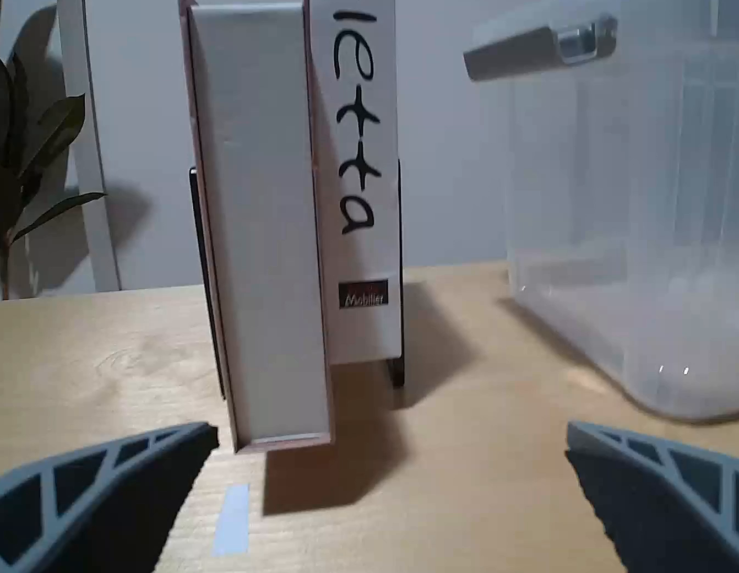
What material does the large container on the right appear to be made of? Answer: The container appears to be made of clear plastic.
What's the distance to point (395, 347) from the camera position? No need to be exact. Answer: 0.29 m
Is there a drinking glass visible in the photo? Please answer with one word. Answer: No
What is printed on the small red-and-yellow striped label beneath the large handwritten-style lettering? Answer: The label is not red-and-yellow striped but dark, and it reads "Mobilier".
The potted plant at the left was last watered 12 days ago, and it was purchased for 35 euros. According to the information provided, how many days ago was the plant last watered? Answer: The plant was last watered 12 days ago.
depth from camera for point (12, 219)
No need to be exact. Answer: 1.12 m
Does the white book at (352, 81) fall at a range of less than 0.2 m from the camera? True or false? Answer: false
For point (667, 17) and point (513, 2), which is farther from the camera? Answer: point (513, 2)
